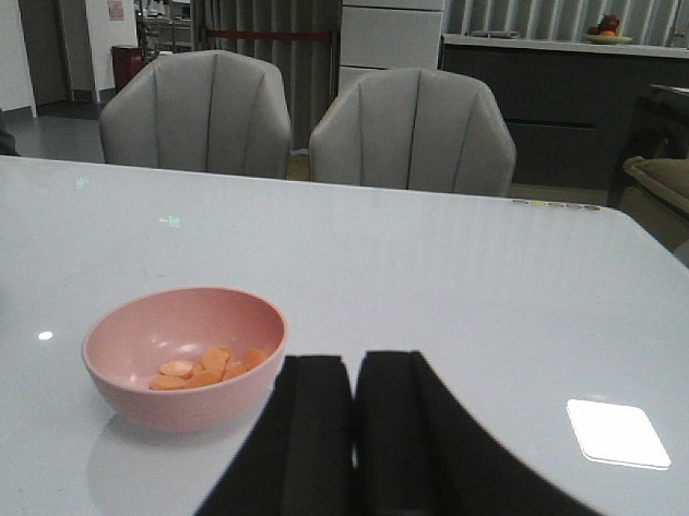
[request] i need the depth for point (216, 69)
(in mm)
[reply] Approx. 1378 millimeters
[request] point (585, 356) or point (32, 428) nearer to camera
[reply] Point (32, 428)
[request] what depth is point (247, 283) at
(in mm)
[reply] Approx. 575 millimeters
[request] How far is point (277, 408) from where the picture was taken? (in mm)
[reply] Approx. 98 millimeters
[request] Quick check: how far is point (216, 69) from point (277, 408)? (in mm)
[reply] Approx. 1415 millimeters
